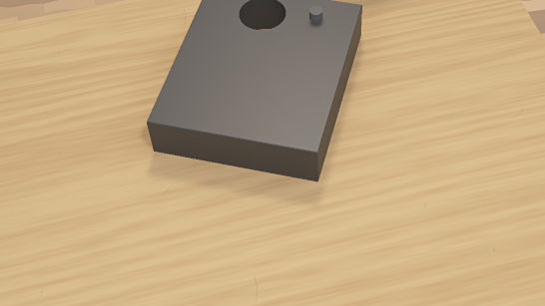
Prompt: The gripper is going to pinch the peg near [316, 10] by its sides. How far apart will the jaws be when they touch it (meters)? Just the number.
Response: 0.01

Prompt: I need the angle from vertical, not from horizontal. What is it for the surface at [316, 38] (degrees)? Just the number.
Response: 90

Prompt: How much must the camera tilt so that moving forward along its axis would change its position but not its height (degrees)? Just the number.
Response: 52

